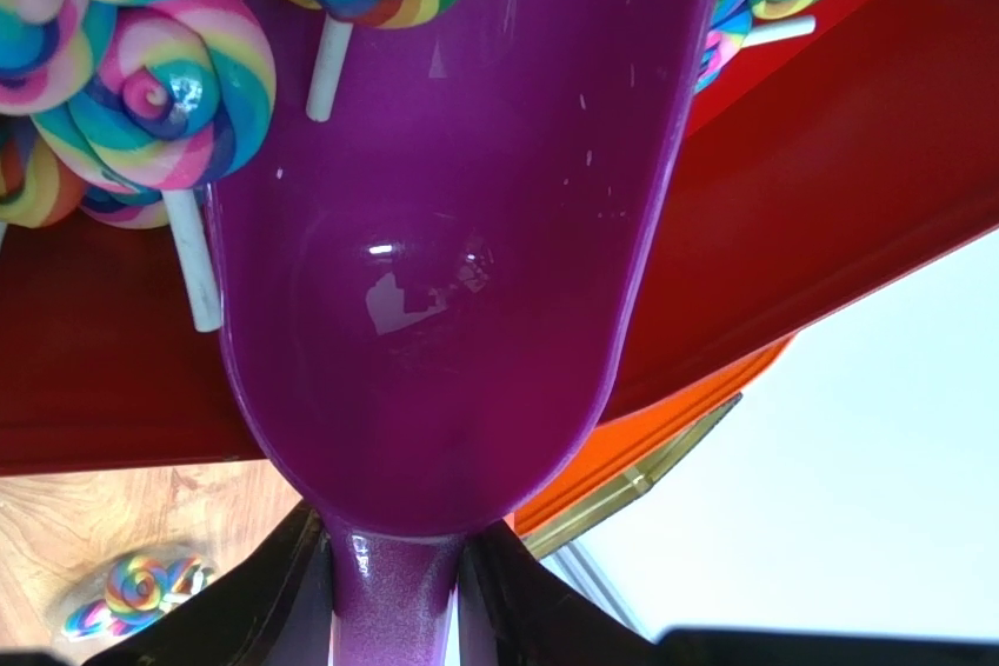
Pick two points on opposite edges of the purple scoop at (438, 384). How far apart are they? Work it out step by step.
True size ≈ 5.5 cm
Edge pixels: (223, 339), (596, 418)
Size in the image = √((596 − 223)² + (418 − 339)²) = 381 px
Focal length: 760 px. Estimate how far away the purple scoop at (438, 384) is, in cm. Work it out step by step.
Depth = focal length × true size / size in the image = 760 × 5.5 / 381 = 11.0 cm
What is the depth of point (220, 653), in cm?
7.5
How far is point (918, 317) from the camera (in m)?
0.52
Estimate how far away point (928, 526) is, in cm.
56.8
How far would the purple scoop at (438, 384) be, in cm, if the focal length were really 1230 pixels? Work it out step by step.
Depth = focal length × true size / size in the image = 1230 × 5.5 / 381 = 17.8 cm
